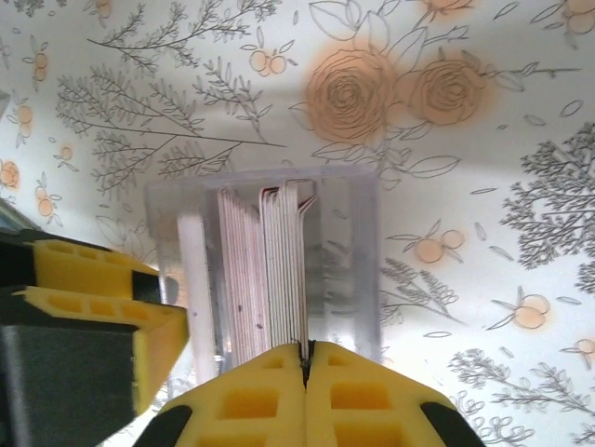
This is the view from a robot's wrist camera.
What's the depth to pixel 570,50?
13.3 cm
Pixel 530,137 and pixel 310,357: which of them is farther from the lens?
pixel 530,137
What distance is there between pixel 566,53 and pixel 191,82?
16.6 cm
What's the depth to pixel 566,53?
13.3 cm
